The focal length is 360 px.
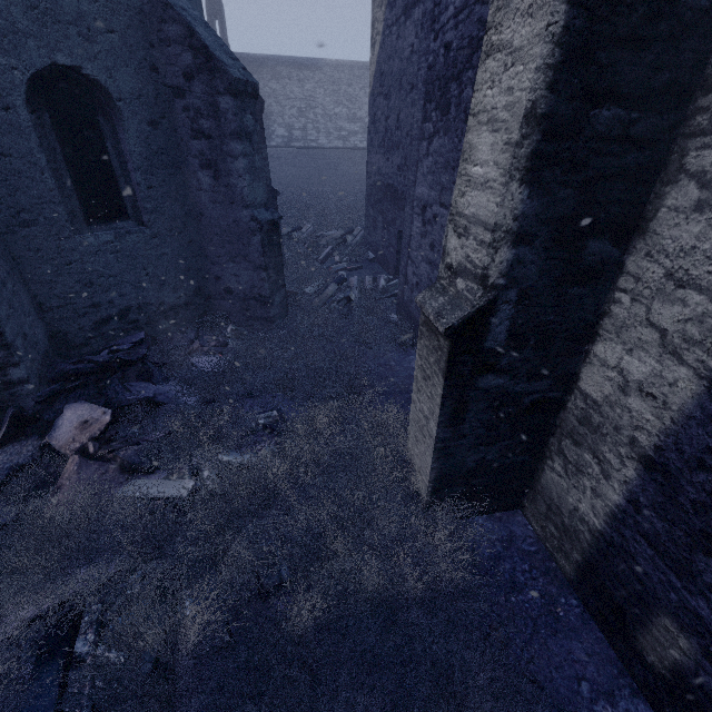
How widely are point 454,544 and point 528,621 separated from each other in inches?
32.8

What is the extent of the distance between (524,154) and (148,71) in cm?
558

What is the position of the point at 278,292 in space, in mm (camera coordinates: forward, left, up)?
(6730, 1462, 1209)

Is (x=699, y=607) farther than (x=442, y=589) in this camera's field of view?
No

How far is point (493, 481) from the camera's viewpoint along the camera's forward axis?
3504 mm

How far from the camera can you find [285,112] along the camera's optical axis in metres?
27.7

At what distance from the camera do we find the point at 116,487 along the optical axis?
12.1 ft

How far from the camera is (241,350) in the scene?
20.1 feet

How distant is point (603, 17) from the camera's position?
169 centimetres

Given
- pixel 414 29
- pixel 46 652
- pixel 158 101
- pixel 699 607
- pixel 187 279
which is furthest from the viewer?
pixel 414 29

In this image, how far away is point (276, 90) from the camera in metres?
28.2

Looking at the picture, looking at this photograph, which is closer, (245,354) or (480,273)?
(480,273)

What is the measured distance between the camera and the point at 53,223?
4.70 metres

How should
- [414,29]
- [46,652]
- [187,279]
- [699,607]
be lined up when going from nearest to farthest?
[699,607]
[46,652]
[187,279]
[414,29]

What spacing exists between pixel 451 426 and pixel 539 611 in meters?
1.75

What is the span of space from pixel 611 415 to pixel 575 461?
0.59m

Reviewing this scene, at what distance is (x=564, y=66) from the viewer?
176cm

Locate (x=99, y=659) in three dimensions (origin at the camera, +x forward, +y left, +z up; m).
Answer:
(2.42, 1.74, -2.06)

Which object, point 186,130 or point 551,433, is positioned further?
point 186,130

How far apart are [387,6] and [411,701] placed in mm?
12115

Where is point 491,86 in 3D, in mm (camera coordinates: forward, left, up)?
(2096, -796, 1588)

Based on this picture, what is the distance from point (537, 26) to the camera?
1.71 m

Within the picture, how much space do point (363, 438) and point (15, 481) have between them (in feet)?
11.8
